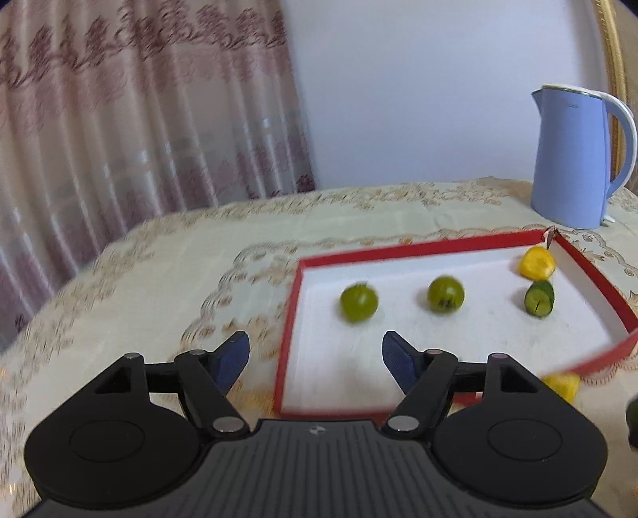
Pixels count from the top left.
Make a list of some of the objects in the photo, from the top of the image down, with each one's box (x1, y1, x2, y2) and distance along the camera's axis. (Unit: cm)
red and white tray: [275, 230, 638, 418]; 23.0 cm
yellow object: [518, 246, 556, 281]; 25.6 cm
green round fruit: [427, 276, 465, 313]; 23.9 cm
green round fruit: [524, 281, 555, 318]; 21.6 cm
green round fruit: [340, 283, 379, 323]; 25.3 cm

